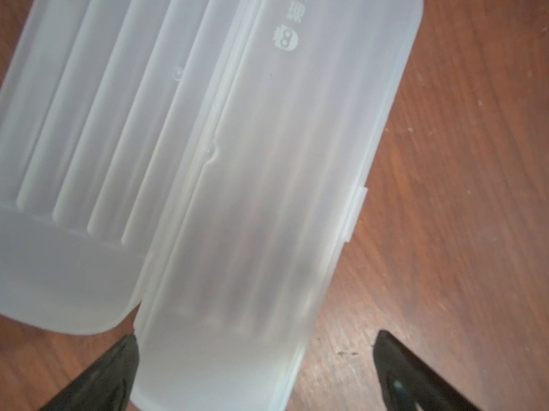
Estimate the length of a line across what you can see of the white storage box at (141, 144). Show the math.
True size ≈ 17.8 cm
Edges: (0, 92), (354, 224)
Apparent size = √((354 − 0)² + (224 − 92)²) = 378 px
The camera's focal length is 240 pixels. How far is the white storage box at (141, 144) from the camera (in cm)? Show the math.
Depth = focal length × true size / apparent size = 240 × 17.8 / 378 = 11.3 cm
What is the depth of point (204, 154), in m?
0.114
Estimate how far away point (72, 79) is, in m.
0.108
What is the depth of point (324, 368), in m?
0.128
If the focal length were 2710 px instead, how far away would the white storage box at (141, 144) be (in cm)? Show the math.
Depth = focal length × true size / apparent size = 2710 × 17.8 / 378 = 127.6 cm
